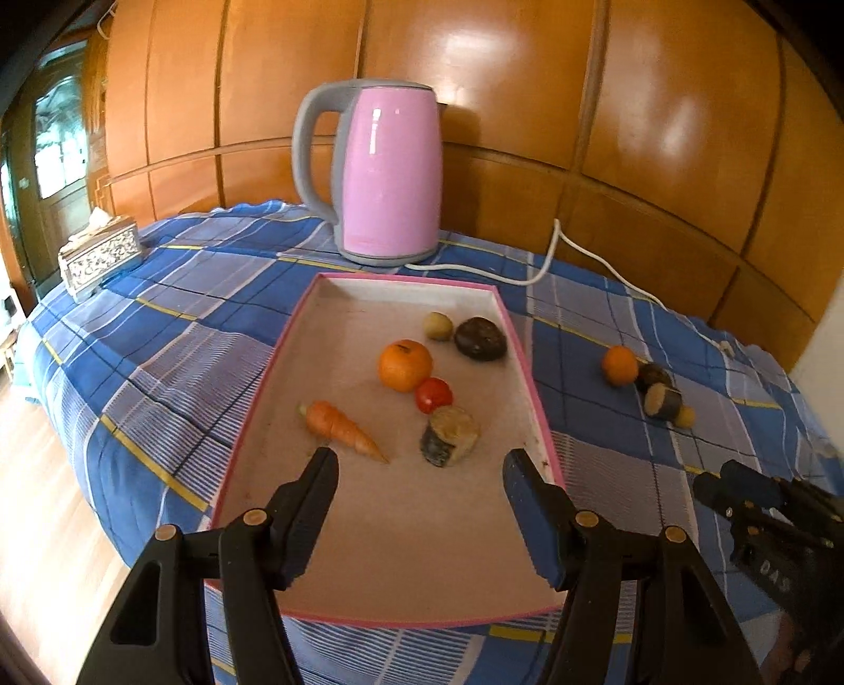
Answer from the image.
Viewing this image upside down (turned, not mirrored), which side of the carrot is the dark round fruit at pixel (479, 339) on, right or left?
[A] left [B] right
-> A
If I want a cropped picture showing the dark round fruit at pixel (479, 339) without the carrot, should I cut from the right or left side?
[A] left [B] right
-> A
